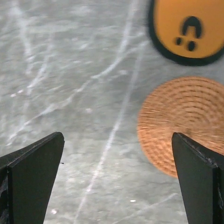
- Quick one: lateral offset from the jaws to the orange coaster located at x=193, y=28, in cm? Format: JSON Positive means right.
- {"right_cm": 6.8}
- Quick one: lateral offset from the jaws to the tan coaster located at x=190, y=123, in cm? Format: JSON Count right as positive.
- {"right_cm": 6.7}
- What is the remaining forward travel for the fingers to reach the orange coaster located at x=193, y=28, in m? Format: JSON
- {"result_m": 0.094}
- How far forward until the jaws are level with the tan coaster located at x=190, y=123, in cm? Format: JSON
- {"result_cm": 3.2}
